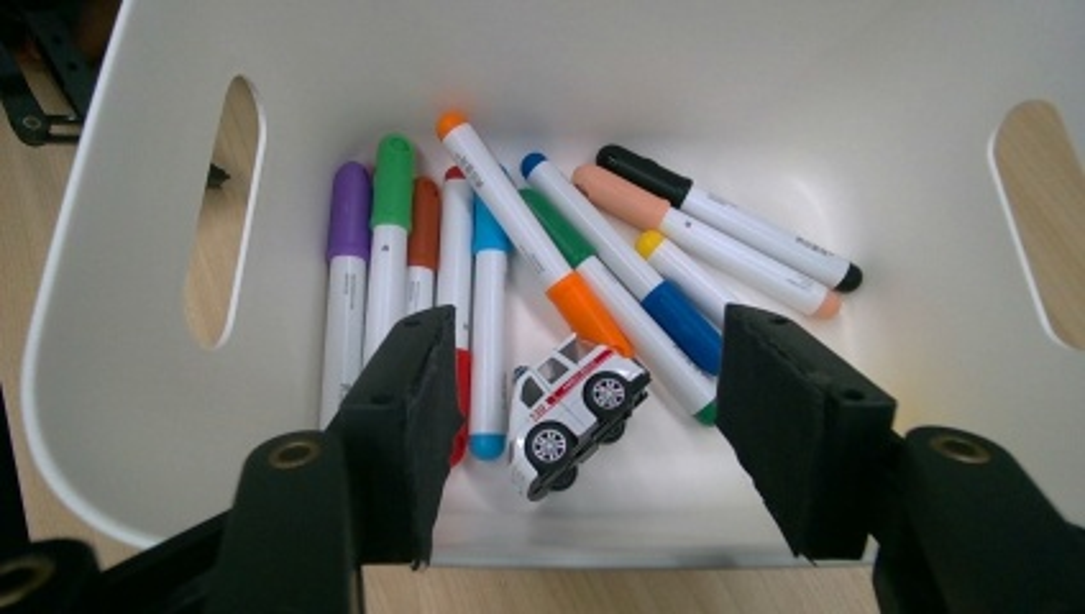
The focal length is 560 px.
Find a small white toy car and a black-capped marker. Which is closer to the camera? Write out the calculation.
Small white toy car: at (577, 395), depth: about 21.1 cm
Black-capped marker: at (653, 177), depth: about 26.2 cm
Comparison: 21.1 < 26.2
Closer: small white toy car
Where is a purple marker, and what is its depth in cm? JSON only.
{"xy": [351, 190], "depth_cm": 23.3}
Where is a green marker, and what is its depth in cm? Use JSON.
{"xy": [669, 364], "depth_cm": 23.6}
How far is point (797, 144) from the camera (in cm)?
26.6
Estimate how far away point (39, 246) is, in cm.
25.2
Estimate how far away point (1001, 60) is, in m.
0.187
